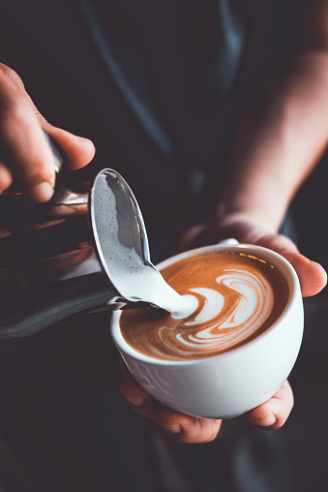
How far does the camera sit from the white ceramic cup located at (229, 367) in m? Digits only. 0.339
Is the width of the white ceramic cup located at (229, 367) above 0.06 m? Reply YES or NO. YES
